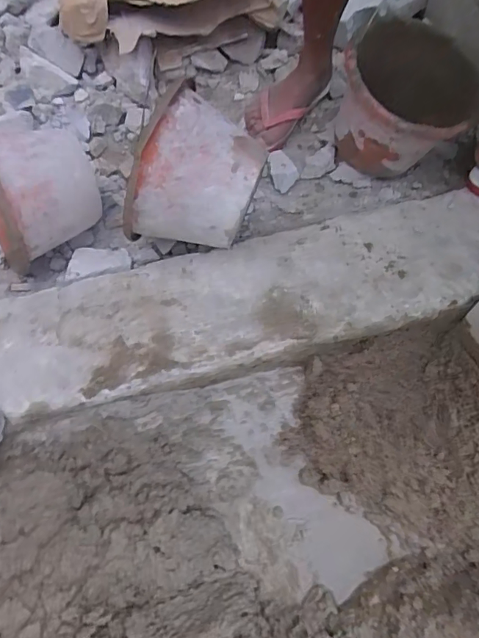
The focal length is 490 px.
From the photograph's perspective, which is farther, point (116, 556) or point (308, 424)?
point (308, 424)

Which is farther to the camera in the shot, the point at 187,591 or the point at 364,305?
the point at 364,305

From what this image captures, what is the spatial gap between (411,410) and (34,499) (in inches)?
22.06

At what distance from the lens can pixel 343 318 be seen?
74.5 cm

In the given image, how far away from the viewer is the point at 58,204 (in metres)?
0.759

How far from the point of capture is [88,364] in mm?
723

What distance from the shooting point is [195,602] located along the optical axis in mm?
635

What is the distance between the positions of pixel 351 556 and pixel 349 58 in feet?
2.480

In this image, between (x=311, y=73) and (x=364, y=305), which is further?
(x=311, y=73)

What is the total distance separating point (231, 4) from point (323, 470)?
934 millimetres

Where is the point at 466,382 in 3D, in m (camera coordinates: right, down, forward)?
(0.343, 0.097, 0.747)

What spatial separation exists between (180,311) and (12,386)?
26.8 cm

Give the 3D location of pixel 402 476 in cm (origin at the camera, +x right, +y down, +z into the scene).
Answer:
(23.1, 22.3, 69.1)

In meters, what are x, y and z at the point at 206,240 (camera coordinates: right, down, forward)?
(-0.051, -0.122, 0.777)

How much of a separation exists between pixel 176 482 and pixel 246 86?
88.9 centimetres

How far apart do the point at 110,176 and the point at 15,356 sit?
43.3 centimetres

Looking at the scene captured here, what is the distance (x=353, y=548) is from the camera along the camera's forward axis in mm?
680

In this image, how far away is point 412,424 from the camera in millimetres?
740

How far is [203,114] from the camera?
0.707m

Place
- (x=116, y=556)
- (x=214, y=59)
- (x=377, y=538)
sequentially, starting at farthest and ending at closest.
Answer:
(x=214, y=59), (x=377, y=538), (x=116, y=556)

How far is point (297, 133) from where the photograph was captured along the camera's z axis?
1045 mm

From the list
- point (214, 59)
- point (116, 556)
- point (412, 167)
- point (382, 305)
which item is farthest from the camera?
point (214, 59)

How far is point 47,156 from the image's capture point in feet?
2.551
